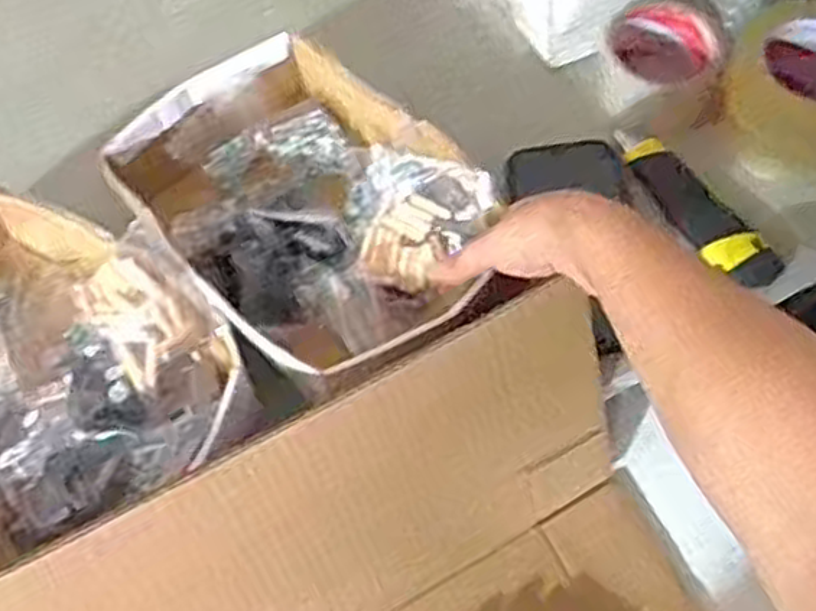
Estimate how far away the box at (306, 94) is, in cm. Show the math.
Opposite edges: (201, 72), (434, 339)
Physical size ≈ 23.4 cm
Size in the image = √((434 - 201)² + (339 - 72)²) = 354 px
Focal length ≈ 960 px
Depth = focal length × physical size / size in the image = 960 × 23.4 / 354 = 63.5 cm
